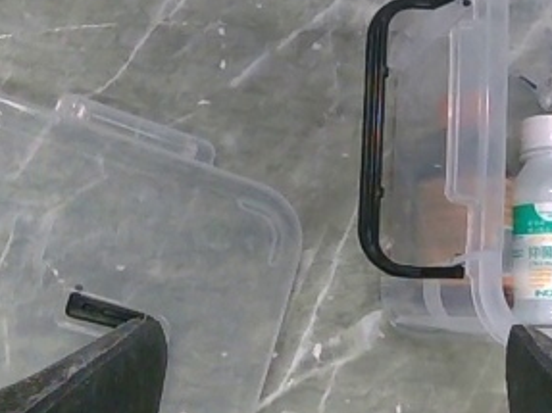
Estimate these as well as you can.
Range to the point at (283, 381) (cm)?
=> 34.3 centimeters.
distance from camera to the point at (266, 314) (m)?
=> 0.345 meters.
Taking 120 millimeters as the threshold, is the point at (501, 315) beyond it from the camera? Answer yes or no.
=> Yes.
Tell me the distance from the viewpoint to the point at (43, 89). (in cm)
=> 34.4 centimeters.
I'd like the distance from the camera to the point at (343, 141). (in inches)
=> 14.4 inches.
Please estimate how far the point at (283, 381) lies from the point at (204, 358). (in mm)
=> 37 millimeters.
